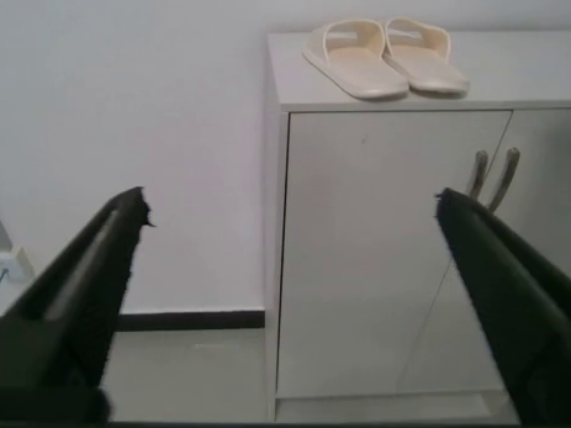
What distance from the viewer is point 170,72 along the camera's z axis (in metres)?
0.549

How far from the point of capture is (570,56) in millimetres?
504

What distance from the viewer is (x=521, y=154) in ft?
1.372

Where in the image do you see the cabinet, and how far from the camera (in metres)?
(386,236), 0.462 metres

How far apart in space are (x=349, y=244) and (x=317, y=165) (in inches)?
4.60

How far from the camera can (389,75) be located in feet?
1.235

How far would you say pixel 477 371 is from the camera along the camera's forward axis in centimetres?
68.9

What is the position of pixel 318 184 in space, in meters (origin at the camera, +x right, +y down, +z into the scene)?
(0.032, -0.030, 0.404)

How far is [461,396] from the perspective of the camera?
0.844 m

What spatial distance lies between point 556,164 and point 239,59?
40.1 cm

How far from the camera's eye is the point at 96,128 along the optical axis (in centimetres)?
58.4

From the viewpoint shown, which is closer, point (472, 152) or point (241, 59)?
point (472, 152)

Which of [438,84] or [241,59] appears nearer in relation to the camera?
[438,84]

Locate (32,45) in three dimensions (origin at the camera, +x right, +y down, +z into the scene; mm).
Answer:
(-335, -224, 506)

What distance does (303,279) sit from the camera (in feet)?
1.616

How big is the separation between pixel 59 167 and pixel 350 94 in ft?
1.594

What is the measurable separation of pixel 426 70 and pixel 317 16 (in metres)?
0.217

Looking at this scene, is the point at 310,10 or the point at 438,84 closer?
the point at 438,84
